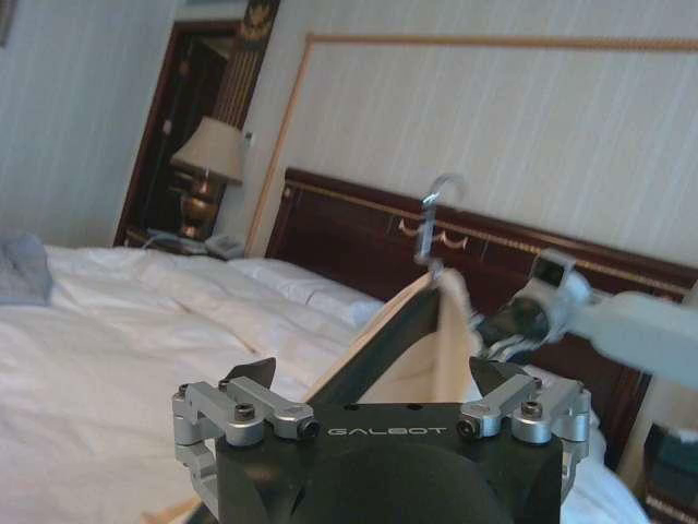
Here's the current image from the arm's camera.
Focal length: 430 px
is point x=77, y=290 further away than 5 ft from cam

nope

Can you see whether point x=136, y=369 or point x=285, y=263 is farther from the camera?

point x=285, y=263

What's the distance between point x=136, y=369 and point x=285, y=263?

5.0 ft

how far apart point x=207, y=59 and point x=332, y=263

7.6 ft

